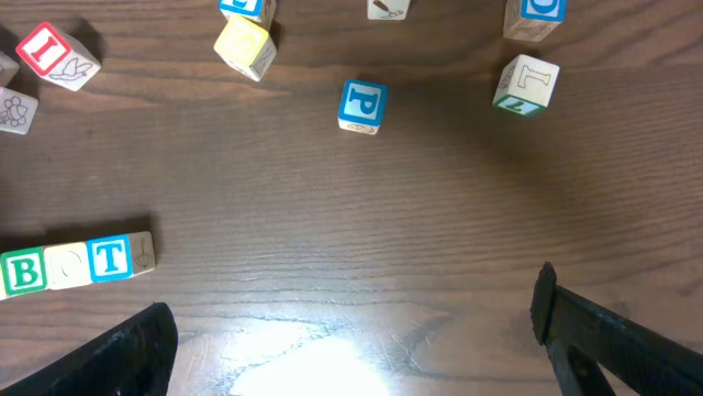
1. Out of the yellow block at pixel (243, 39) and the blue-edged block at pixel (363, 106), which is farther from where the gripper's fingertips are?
The yellow block.
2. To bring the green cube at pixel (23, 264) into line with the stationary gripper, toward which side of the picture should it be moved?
Right.
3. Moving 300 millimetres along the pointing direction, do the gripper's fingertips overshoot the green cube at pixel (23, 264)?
Yes.
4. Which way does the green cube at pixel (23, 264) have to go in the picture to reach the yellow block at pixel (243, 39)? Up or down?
Up.
